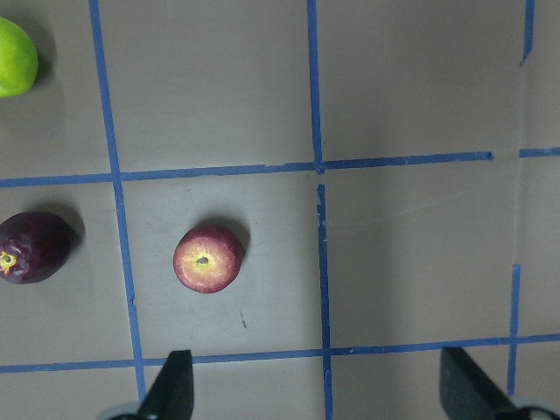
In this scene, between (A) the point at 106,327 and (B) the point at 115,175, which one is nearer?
(B) the point at 115,175

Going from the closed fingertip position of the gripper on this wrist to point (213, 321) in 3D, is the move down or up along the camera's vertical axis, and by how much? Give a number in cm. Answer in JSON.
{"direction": "down", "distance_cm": 8.4}

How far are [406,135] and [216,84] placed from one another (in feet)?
0.745

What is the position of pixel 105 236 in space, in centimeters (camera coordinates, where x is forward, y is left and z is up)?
(49.1, 21.7, -3.3)

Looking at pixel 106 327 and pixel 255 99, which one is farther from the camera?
pixel 106 327

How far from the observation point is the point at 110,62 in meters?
0.455

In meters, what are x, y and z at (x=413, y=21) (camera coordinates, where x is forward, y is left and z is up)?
(0.451, -0.145, 0.210)

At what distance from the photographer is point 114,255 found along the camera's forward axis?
0.495 metres

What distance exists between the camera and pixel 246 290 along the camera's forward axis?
50.5 cm

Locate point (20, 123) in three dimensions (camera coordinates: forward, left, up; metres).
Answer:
(0.466, 0.305, 0.099)

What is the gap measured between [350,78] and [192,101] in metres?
0.183

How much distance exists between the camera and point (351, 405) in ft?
1.753

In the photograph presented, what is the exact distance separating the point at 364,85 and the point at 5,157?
16.78 inches

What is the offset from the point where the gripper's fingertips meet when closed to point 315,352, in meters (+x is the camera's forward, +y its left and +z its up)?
(0.359, -0.029, -0.125)

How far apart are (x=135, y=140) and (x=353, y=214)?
0.272 m

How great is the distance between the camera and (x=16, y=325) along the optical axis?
50.9 centimetres

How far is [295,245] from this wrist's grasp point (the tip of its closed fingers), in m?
0.335

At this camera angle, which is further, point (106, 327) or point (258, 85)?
point (106, 327)

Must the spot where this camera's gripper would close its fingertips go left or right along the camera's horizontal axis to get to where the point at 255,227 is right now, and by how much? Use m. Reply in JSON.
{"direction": "left", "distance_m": 0.047}

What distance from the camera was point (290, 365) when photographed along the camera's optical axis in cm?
52.3

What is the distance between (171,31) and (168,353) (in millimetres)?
388

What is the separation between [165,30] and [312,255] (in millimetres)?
310

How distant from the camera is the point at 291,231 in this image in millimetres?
492

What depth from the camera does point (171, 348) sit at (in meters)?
0.518

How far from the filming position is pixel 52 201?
0.483 meters
